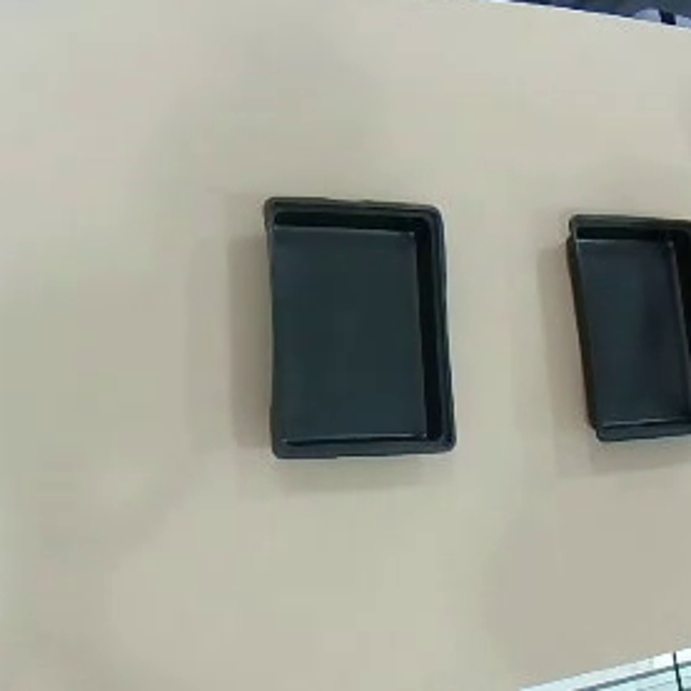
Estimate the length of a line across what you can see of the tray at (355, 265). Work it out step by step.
True span ~ 12.7 cm
Opposite edges: (275, 329), (445, 325)
Span in the image = sqrt((445 - 275)**2 + (329 - 325)**2) = 170 px
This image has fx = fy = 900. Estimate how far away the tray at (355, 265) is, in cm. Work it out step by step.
Depth = focal length * true span / span in the image = 900 * 12.7 / 170 = 67.2 cm
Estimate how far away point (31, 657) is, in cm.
58.9
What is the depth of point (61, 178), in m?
0.600
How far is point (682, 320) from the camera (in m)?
0.774
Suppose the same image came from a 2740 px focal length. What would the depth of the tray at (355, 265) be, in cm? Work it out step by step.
Depth = focal length * true span / span in the image = 2740 * 12.7 / 170 = 204.7 cm
